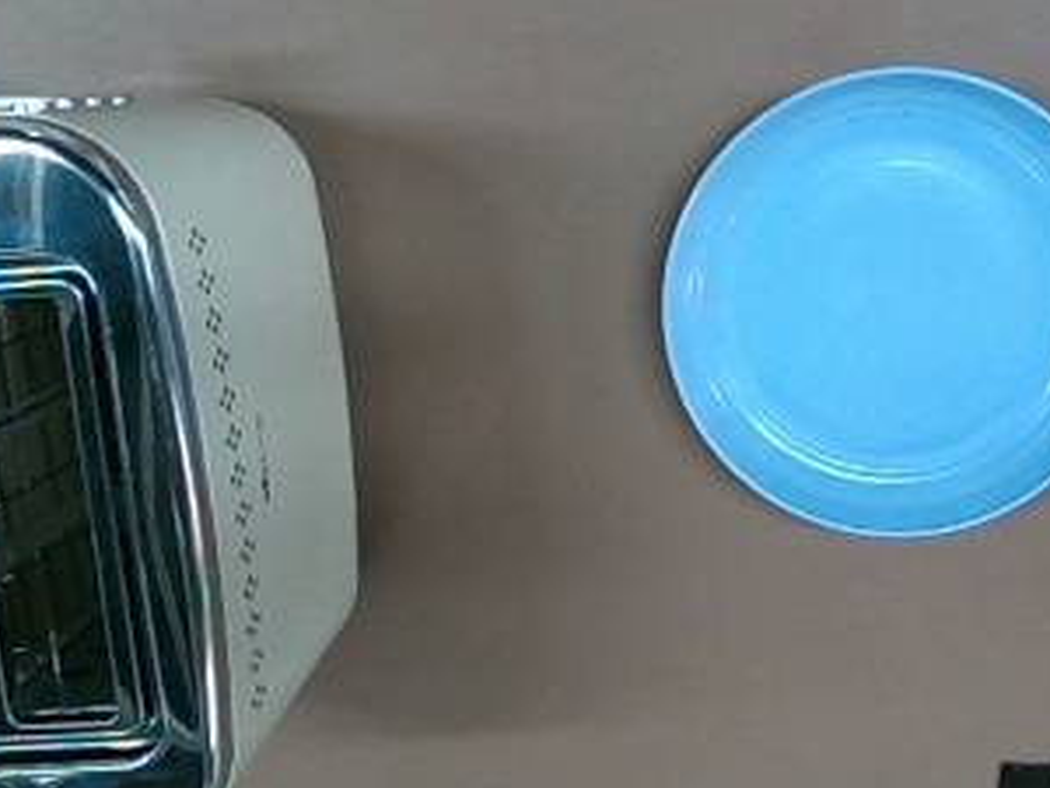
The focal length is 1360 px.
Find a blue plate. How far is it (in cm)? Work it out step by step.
Location: (901, 274)
Edge pixels: (903, 68), (903, 534)
Apparent span = 534 - 68 = 466 px
True span: about 19.9 cm
Distance = focal length * true span / apparent span = 1360 * 19.9 / 466 = 58.1 cm
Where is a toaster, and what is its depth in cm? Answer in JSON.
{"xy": [92, 274], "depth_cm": 40.8}
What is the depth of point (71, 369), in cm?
41.3
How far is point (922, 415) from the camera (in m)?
0.586
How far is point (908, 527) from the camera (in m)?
0.586
